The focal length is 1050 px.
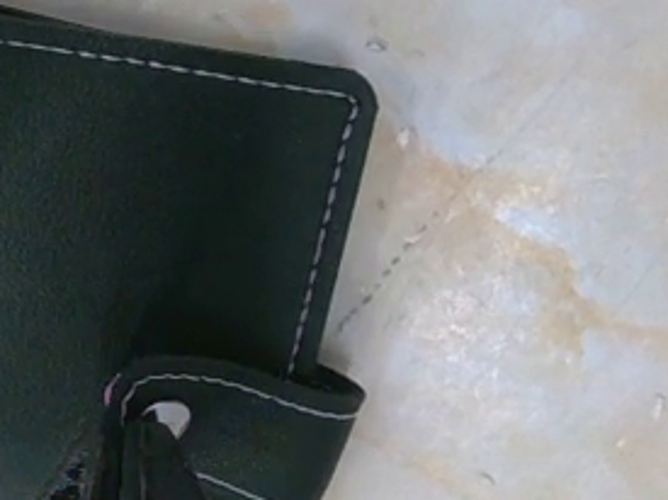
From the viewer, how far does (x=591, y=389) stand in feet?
0.558

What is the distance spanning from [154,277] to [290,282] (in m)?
0.020

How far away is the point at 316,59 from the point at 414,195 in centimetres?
2.5

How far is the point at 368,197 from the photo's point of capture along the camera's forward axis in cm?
16.0

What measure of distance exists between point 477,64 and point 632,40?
0.021m

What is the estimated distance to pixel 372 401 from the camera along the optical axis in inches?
6.65

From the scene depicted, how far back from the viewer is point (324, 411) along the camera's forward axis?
15.9 centimetres

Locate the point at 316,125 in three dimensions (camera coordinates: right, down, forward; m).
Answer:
(-0.003, -0.018, 0.150)

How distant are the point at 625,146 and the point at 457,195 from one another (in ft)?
0.079

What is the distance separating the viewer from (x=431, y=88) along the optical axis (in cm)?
15.6

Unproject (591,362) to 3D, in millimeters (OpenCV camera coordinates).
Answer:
(38, 17, 169)

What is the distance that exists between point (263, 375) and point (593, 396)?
0.052 m

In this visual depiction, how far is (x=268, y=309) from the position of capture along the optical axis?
156mm

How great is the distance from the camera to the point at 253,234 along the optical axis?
0.503 feet

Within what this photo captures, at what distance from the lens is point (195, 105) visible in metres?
0.148

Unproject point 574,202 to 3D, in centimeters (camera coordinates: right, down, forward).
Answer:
(3.4, -0.7, 16.1)

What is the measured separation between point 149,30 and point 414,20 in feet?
0.123

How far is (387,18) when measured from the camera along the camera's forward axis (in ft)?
0.500
